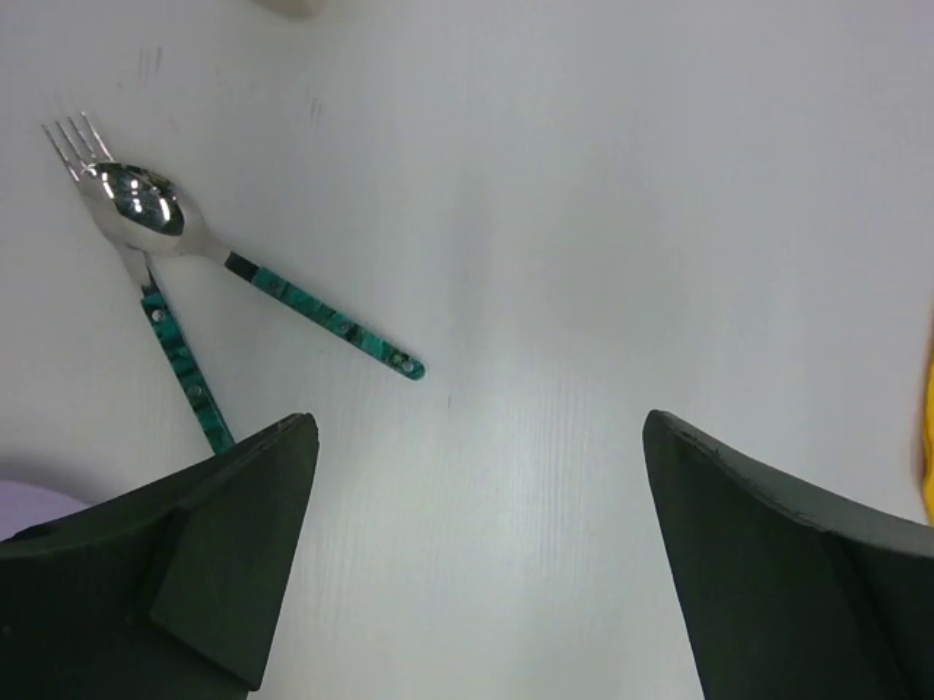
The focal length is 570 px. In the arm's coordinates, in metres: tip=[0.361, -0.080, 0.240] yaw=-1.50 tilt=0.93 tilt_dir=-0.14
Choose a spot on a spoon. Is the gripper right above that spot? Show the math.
Spoon: pixel (314, 309)
Where the gripper would land: (388, 392)
Error right in the picture ≈ -0.047 m
Error up in the picture ≈ 0.050 m
Picture right, in the arm's axes = (cos(yaw), sin(yaw)) = (cos(-1.50), sin(-1.50)) = (0.071, -0.997)
Picture up, in the arm's axes = (-sin(yaw), cos(yaw)) = (0.997, 0.071)
Move = error right × picture right + error up × picture up = -0.047 × (0.071, -0.997) + 0.050 × (0.997, 0.071) = (0.047, 0.050) m
Goal = tip + move = (0.361, -0.080) + (0.047, 0.050) = (0.408, -0.030) m
Distance to move = √(0.047² + 0.050²) = 0.069 m
Lined up (within 0.02 m)? 0.069 ≥ 0.02, so no
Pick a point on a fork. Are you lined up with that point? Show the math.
Fork: pixel (180, 355)
Where the gripper would land: (388, 392)
Error right in the picture ≈ -0.121 m
Error up in the picture ≈ 0.023 m
Picture right, in the arm's axes = (cos(yaw), sin(yaw)) = (cos(-1.50), sin(-1.50)) = (0.071, -0.997)
Picture up, in the arm's axes = (-sin(yaw), cos(yaw)) = (0.997, 0.071)
Move = error right × picture right + error up × picture up = -0.121 × (0.071, -0.997) + 0.023 × (0.997, 0.071) = (0.014, 0.122) m
Goal = tip + move = (0.361, -0.080) + (0.014, 0.122) = (0.375, 0.042) m
Distance to move = √(0.014² + 0.122²) = 0.123 m
Lined up (within 0.02 m)? 0.123 ≥ 0.02, so no
